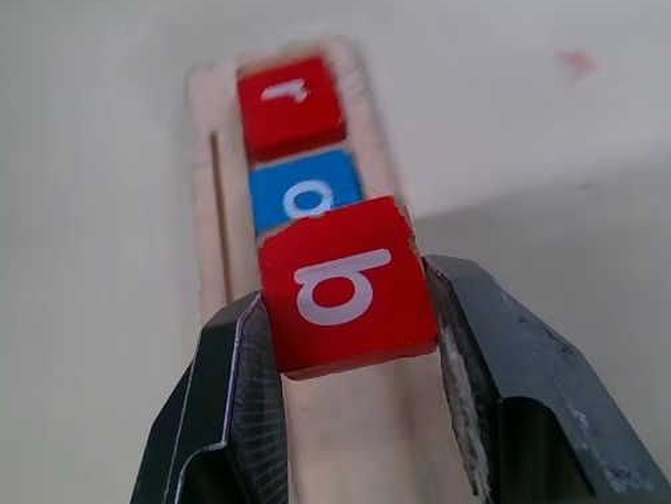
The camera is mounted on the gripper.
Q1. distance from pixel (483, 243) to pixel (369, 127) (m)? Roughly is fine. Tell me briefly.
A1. Straight-line distance, pixel (483, 243) to pixel (369, 127): 0.05 m.

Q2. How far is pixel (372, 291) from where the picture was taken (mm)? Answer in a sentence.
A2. In this image, the depth of pixel (372, 291) is roughly 97 mm.

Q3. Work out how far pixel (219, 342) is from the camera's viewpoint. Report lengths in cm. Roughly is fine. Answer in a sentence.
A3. In camera coordinates, pixel (219, 342) has a depth of 8 cm.

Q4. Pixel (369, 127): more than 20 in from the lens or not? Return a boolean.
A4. false

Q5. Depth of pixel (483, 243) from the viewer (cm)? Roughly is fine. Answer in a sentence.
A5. Along the camera's viewing axis, pixel (483, 243) is 15 cm out.

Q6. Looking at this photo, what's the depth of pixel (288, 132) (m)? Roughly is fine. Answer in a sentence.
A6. The estimated depth of pixel (288, 132) from the camera is 0.16 m.

